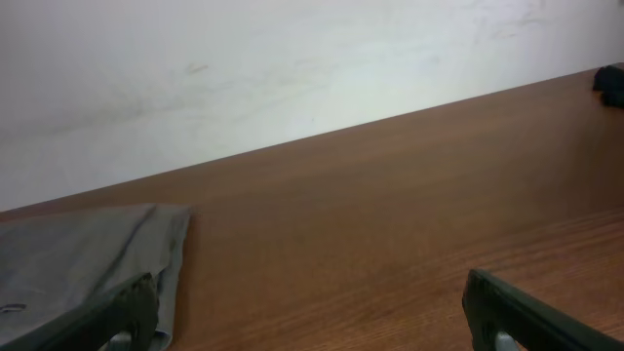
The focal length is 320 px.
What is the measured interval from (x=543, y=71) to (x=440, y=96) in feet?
0.83

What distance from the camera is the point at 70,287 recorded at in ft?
0.98

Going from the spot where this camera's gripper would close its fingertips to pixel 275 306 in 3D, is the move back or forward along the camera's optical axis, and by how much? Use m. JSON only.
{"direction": "forward", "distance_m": 0.206}

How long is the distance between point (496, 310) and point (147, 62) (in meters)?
0.59

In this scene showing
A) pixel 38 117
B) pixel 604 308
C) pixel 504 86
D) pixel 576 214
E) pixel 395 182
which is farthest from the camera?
pixel 504 86

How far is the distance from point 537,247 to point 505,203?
7.5 centimetres

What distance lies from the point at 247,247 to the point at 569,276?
32.3 centimetres

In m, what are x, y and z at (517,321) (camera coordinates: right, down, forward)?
(0.047, 0.033, 0.071)

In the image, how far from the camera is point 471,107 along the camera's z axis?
63.9cm

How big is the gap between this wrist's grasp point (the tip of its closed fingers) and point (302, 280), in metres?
0.24

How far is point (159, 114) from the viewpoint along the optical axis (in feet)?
1.85

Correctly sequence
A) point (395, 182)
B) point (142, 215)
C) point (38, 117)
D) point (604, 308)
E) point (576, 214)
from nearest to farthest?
point (604, 308) < point (576, 214) < point (142, 215) < point (395, 182) < point (38, 117)

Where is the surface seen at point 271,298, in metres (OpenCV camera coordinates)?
(-0.037, 0.121, 0.310)

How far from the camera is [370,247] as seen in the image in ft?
1.15

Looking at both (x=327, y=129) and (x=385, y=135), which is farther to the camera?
(x=327, y=129)

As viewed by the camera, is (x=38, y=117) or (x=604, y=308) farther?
(x=38, y=117)

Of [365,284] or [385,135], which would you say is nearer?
[365,284]

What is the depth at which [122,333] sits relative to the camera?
0.261ft

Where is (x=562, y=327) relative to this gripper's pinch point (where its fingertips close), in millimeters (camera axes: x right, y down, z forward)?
(50, -4, -34)

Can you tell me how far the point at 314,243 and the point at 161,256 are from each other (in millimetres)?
169

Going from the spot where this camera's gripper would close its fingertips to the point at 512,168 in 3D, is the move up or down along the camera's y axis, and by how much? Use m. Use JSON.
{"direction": "up", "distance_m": 0.044}

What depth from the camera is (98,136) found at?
0.56m

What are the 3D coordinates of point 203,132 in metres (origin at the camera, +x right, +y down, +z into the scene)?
(-0.199, -0.081, 0.595)

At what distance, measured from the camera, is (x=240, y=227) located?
418 mm

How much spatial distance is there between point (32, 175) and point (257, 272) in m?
0.50

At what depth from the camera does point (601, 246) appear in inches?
11.75

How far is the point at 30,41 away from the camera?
47.6 cm
